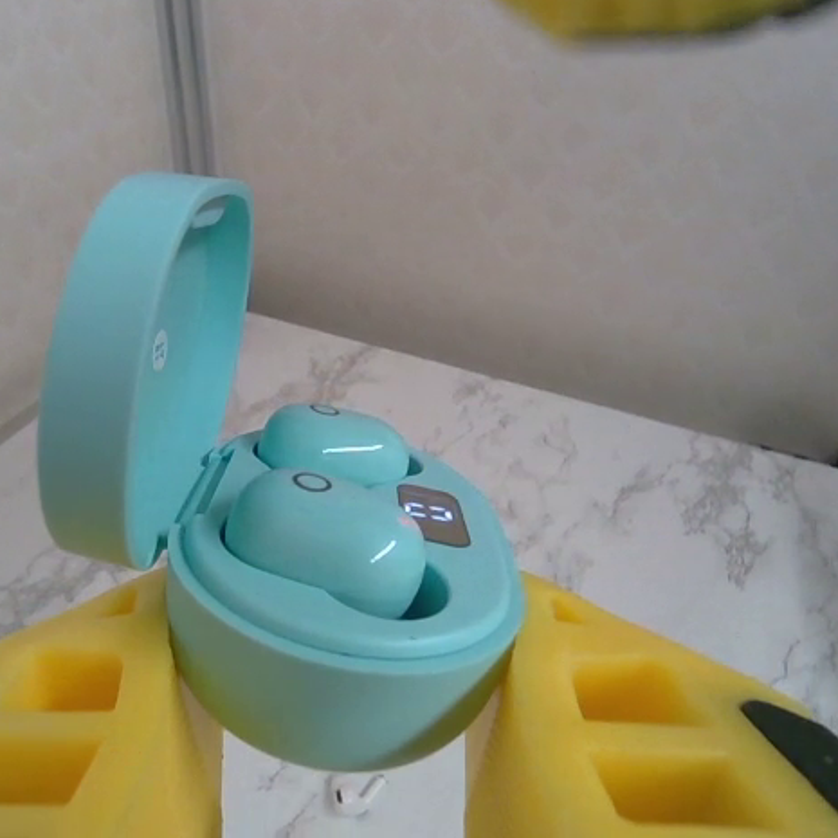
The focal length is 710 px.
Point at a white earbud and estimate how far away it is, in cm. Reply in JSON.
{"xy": [350, 793], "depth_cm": 38.6}
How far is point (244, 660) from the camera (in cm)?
6.3
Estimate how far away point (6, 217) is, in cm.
61.0
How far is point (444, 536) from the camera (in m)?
0.080
